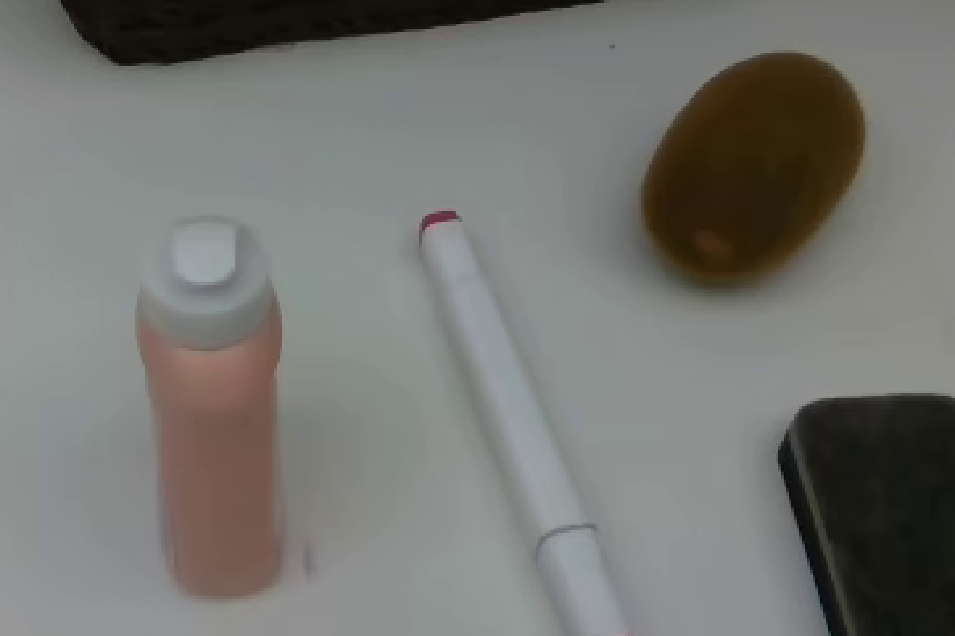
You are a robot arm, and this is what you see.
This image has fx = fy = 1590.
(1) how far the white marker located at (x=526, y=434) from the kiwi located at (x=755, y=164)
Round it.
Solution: 10 cm.
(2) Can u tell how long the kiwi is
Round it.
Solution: 8 cm.
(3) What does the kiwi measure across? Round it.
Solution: 5 cm.
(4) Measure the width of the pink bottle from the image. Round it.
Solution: 3 cm.
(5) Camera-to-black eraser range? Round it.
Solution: 41 cm.
